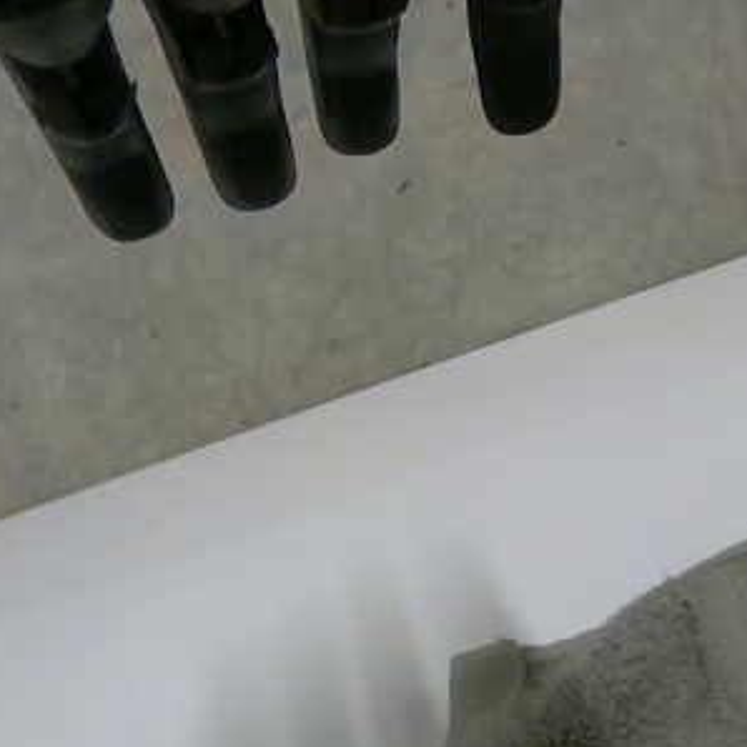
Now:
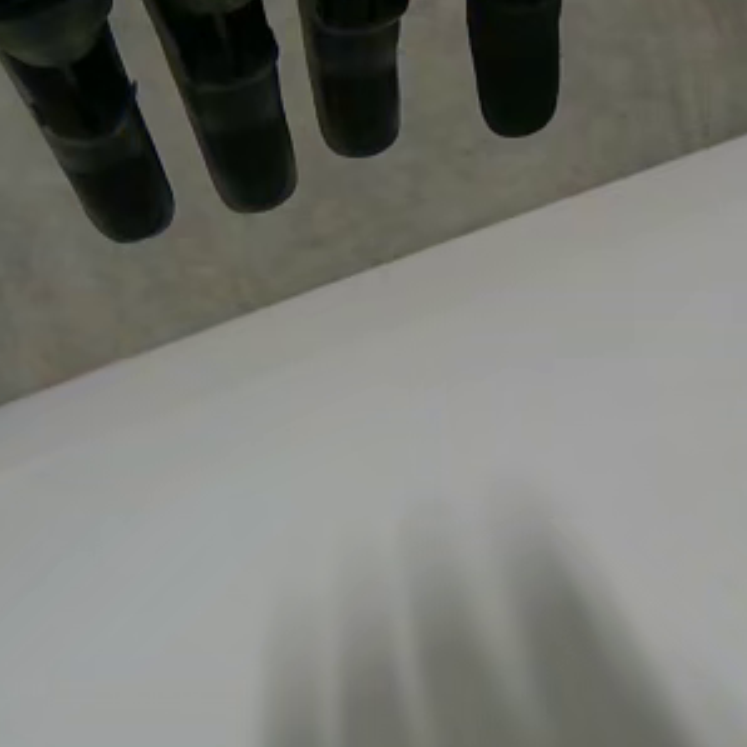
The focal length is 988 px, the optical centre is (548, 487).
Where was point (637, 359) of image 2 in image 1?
out of view
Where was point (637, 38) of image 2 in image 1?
[706, 125]
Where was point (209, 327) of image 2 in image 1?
[207, 444]
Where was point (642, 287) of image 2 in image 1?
out of view
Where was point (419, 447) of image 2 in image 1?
[562, 623]
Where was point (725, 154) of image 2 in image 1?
out of view
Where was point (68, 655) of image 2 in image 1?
out of view
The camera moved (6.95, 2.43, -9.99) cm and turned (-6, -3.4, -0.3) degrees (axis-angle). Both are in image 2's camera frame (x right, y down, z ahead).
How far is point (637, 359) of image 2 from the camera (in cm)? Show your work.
Same point in image 1: out of view, so can't triangulate
Depth by eye ≈ 38.7 cm
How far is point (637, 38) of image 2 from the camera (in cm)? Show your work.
Same point in image 1: (706, 125)
Lens distortion: small
Without the rotation = (706, 125) rotated by (6, 3.4, 0.3) degrees = (778, -2)
Parallax in x = 778 - 637 = 141 px
Pixels from centre = 778 - 548 = 230 px
Depth = (focal length * move right - pixels from centre * move ahead) / parallax = (988 * 6.95 - 230 * (-9.99)) / 141 = (6866.6 - (-2297.7)) / 141 = 9164.3 / 141 = 65.0 cm
